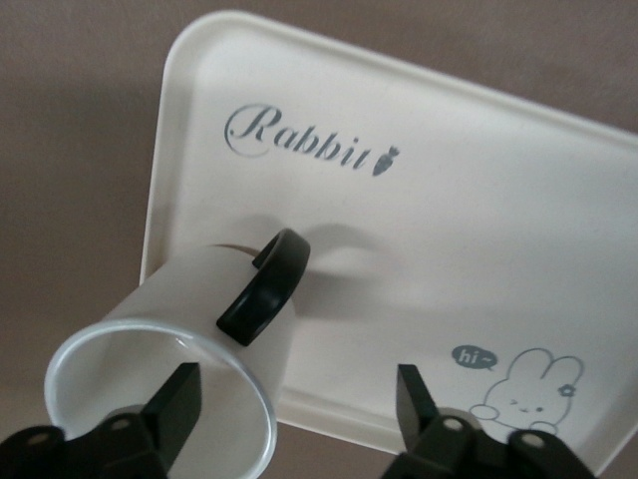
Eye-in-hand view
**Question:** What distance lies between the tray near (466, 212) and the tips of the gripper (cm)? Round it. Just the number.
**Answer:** 12

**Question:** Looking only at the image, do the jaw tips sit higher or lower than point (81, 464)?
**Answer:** higher

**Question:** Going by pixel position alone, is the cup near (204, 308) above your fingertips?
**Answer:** yes

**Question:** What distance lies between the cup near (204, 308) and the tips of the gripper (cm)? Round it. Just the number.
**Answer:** 5

